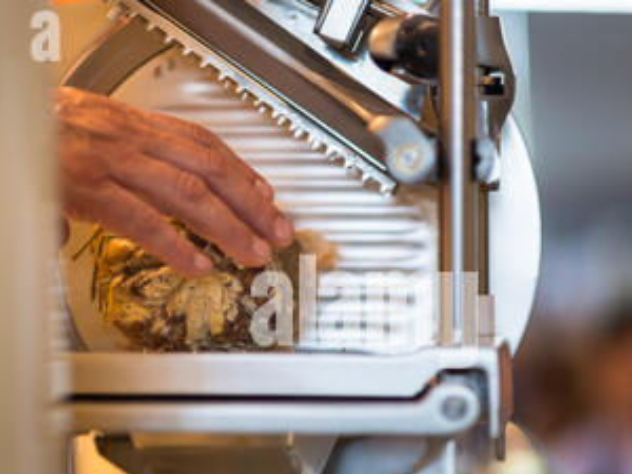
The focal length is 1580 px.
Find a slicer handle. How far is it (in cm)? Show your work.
Pixel: (407, 47)
Endpoints: (371, 34), (439, 57)
Size in pixels = √((439 − 371)² + (57 − 34)²) = 72 px
Actual size ≈ 5.0 cm
Depth = focal length × actual size ÷ size in pixels = 1580 × 5.0 ÷ 72 = 109.7 cm
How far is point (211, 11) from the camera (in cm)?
123.4
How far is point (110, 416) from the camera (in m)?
1.019
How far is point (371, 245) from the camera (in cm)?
125.2
